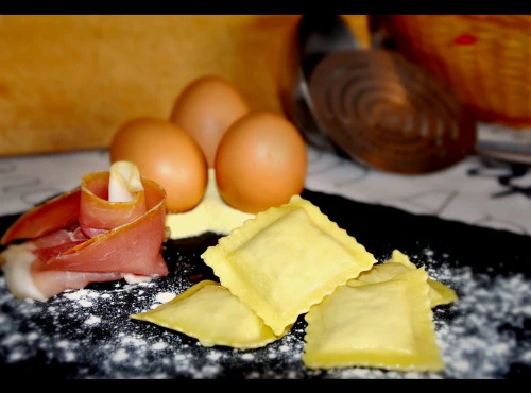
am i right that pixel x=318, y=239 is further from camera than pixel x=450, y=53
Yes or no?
No
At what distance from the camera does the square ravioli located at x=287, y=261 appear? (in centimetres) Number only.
40.2
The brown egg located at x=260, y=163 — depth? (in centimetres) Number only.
45.0
